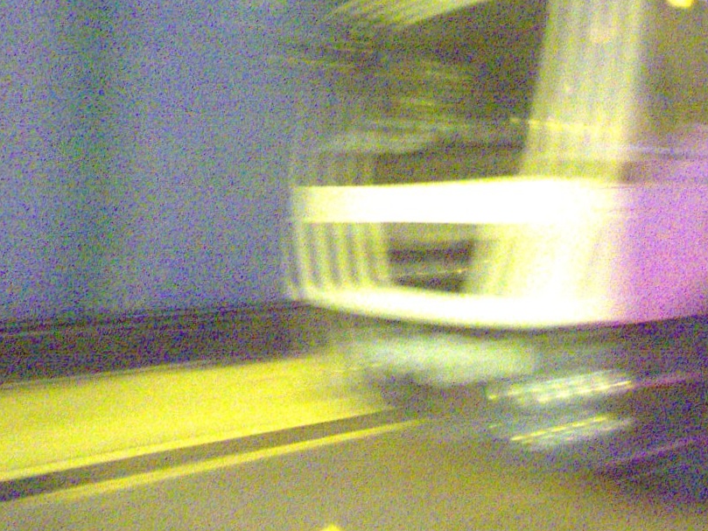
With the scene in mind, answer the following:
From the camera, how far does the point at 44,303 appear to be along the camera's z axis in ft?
29.7

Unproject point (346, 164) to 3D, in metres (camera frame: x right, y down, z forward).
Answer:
(-0.03, -0.59, 5.33)

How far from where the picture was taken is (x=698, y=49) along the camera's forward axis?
393 centimetres

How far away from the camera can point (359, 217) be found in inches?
198

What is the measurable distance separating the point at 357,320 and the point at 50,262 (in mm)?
4983

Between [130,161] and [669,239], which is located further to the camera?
[130,161]

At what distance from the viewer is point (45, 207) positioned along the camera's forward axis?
8999 mm

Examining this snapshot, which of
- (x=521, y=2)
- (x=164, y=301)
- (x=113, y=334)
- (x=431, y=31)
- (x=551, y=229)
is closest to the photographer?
(x=551, y=229)

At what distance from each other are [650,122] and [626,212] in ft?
1.35

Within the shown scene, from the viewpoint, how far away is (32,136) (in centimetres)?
890

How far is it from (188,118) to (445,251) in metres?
5.94

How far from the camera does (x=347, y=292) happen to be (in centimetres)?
506

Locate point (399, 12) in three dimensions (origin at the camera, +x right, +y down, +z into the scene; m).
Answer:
(0.27, -1.41, 4.99)

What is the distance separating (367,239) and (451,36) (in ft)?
5.49

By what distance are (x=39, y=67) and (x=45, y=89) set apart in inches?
8.2

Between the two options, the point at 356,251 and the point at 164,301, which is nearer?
the point at 356,251

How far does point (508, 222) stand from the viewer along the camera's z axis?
397 cm

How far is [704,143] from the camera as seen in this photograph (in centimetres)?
403

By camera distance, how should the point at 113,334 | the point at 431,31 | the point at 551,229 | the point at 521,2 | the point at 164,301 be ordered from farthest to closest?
the point at 164,301
the point at 113,334
the point at 431,31
the point at 521,2
the point at 551,229

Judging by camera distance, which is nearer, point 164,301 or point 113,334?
point 113,334

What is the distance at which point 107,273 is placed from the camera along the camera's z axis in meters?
9.27

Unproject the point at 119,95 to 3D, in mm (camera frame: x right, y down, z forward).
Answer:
(-2350, -1684, 9284)

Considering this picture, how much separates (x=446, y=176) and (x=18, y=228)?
5.82m
